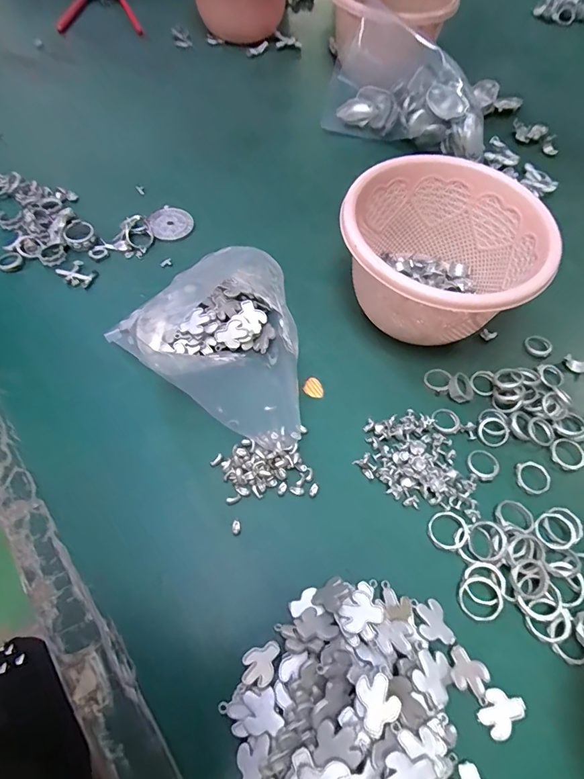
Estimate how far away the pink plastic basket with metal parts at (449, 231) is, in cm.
34.9
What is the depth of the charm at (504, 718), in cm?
23.4
